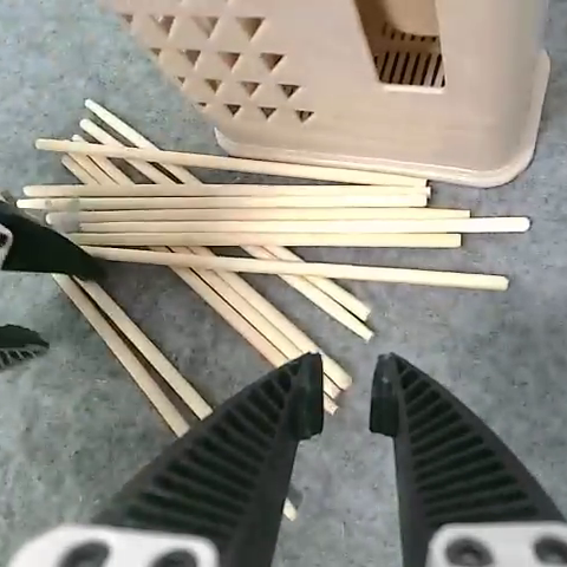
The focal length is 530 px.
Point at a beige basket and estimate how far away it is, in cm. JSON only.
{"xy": [369, 83], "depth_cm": 17.8}
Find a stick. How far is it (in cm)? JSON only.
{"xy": [119, 254], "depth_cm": 24.4}
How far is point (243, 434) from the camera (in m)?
0.101
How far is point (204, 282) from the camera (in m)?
0.236
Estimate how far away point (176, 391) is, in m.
0.219
